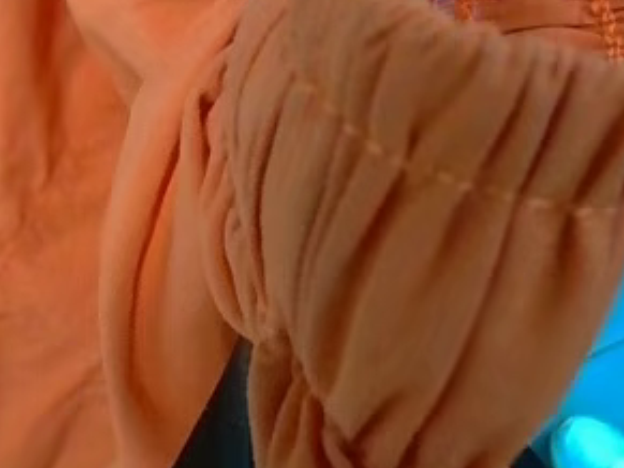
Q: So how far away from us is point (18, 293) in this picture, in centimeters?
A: 15.9 cm
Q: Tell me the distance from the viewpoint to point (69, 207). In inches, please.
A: 6.1 in
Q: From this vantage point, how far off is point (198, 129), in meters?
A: 0.100 m
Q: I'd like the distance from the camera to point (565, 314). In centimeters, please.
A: 6.2 cm
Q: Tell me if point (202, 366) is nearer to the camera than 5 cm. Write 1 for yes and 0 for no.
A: 0
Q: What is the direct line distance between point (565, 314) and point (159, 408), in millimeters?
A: 65 mm
